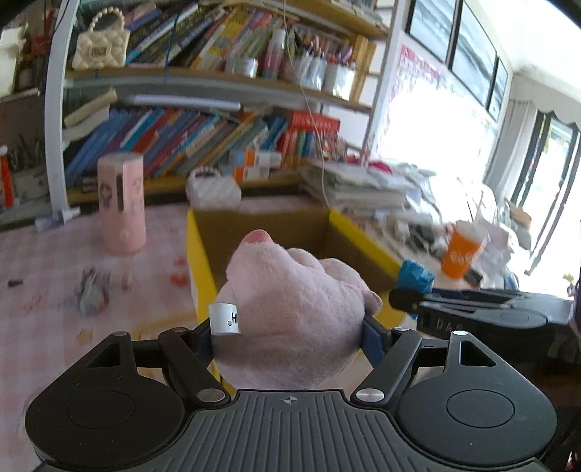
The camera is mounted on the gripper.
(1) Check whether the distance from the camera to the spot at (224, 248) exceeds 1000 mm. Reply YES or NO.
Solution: NO
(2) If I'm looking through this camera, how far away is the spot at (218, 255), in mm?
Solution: approximately 397 mm
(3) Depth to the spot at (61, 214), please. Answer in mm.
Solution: approximately 425 mm
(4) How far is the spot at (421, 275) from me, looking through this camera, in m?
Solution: approximately 0.207 m
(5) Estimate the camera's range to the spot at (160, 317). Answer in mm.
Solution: approximately 324 mm
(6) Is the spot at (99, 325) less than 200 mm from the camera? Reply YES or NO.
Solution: NO
